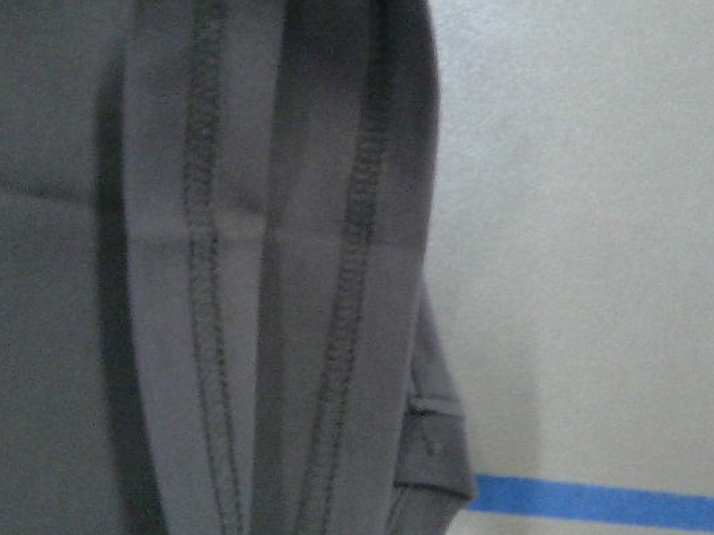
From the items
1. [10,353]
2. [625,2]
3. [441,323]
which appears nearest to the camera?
[10,353]

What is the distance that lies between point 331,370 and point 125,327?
0.168 ft

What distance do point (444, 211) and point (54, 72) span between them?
0.105m

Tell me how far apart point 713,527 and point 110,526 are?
0.165m

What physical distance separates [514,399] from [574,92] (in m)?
0.091

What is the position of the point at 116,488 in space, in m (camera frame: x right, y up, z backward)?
(-0.056, -0.052, -0.146)

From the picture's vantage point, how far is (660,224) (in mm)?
187

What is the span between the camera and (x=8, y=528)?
0.140 m

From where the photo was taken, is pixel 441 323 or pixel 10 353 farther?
pixel 441 323

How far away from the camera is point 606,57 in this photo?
188 mm

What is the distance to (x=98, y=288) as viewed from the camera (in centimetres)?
14.9

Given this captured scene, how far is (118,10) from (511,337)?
0.133 m

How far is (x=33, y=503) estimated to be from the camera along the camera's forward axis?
14.1 centimetres

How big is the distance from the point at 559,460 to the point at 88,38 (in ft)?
0.542

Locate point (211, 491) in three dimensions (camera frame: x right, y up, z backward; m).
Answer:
(-0.034, -0.053, -0.148)

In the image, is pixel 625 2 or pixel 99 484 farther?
pixel 625 2

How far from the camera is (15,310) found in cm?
14.4

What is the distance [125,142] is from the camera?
0.495 feet

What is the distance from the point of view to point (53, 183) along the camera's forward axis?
149 millimetres

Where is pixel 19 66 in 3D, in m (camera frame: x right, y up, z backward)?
(-0.082, 0.049, -0.150)

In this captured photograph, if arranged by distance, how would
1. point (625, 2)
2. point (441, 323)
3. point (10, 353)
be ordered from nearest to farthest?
point (10, 353), point (441, 323), point (625, 2)

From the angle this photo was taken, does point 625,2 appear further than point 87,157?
Yes

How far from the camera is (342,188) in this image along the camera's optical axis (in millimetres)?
160
